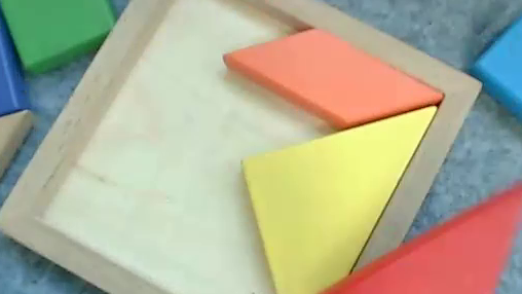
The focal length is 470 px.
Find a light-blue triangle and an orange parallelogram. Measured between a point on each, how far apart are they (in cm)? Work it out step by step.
Light-blue triangle: at (518, 62), depth ≈ 18.0 cm
Orange parallelogram: at (328, 73), depth ≈ 18.2 cm
Offset in the image plane ≈ 7.3 cm
Depth offset = 18.2 − 18.0 = 0.2 cm
Straight-line distance = √(offset in the image plane² + depth offset²) = √(7.3² + 0.2²) = 7.3 cm
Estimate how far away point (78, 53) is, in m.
0.190
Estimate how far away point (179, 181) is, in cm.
17.9
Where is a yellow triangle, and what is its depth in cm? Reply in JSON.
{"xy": [328, 195], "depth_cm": 17.5}
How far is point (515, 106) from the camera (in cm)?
18.0
